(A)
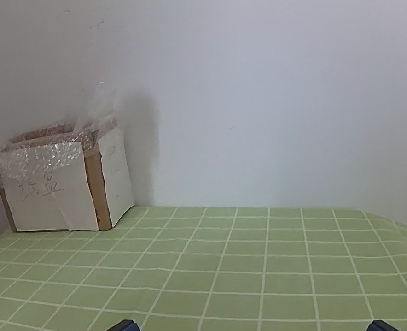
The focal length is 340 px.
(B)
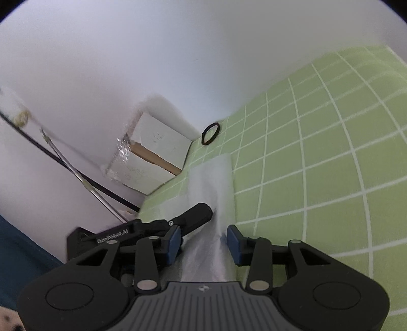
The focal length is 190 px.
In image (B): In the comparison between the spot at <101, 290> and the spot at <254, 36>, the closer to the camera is the spot at <101, 290>.
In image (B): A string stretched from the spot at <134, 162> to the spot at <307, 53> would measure 16.5 in.
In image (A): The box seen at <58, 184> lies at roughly 19.1 in from the camera.
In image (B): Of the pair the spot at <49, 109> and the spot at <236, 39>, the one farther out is the spot at <49, 109>.
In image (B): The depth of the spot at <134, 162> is 15.8 in.
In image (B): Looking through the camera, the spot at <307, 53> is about 9.1 in away.
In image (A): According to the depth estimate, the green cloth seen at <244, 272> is 14.5 in from the camera.
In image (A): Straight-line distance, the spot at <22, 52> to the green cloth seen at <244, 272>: 22.8 in.
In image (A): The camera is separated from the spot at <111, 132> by 21.2 in.
